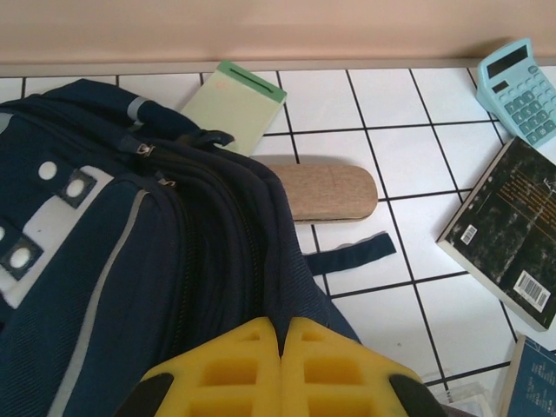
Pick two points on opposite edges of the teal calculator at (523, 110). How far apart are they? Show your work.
Actual size: about 14.4 cm
Opposite edges: (494, 52), (541, 144)
Size in pixels = sqrt((541 - 494)^2 + (144 - 52)^2) = 103 px
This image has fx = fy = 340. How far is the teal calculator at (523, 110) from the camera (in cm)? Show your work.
Distance = focal length * actual size / size in pixels = 340 * 14.4 / 103 = 47.5 cm
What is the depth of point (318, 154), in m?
0.418
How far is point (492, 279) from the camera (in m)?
0.378
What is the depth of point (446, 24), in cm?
47.9
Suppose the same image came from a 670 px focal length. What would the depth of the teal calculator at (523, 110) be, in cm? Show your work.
Distance = focal length * actual size / size in pixels = 670 * 14.4 / 103 = 93.7 cm
